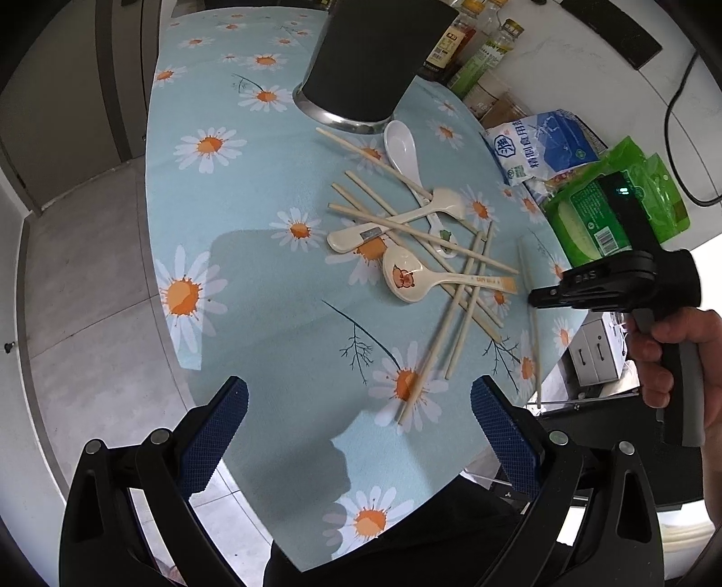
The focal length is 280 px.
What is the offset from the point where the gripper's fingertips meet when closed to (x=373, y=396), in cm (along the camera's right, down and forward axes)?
(0.7, 2.5, 4.0)

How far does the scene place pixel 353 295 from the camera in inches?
7.40

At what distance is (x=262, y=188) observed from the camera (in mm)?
188

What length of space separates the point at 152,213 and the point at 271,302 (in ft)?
0.373

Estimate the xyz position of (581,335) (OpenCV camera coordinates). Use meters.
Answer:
(1.444, 0.220, 1.419)

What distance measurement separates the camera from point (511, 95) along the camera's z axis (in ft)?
1.030

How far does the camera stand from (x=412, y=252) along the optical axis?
0.219 metres

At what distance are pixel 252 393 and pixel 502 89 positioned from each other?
0.519m

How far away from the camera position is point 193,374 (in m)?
0.135

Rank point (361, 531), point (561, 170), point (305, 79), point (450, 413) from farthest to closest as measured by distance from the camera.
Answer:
point (561, 170) → point (305, 79) → point (450, 413) → point (361, 531)

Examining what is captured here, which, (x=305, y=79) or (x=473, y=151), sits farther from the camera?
(x=473, y=151)

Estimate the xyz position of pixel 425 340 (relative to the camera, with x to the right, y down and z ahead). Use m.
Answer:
(0.045, 0.027, 0.198)

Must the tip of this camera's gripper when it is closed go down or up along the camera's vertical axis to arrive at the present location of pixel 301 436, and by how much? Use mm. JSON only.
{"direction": "down", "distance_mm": 43}

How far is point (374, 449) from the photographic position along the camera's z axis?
0.523 feet

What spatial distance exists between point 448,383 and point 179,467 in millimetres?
181

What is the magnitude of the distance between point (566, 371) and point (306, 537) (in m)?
2.190

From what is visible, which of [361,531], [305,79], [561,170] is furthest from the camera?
[561,170]

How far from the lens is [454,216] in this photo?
24.1 cm

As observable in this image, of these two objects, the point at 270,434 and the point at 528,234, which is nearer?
the point at 270,434

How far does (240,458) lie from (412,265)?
0.177 metres

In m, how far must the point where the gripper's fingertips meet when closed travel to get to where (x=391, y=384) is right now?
0.055

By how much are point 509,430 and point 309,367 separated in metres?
0.118

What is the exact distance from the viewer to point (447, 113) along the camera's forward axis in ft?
1.133

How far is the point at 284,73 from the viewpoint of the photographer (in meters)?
0.248

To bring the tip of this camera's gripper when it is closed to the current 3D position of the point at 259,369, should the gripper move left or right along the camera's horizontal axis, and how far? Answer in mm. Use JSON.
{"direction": "left", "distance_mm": 60}

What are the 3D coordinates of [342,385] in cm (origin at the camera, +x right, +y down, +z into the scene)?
(-1.2, 5.1, 16.6)

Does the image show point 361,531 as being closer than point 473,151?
Yes
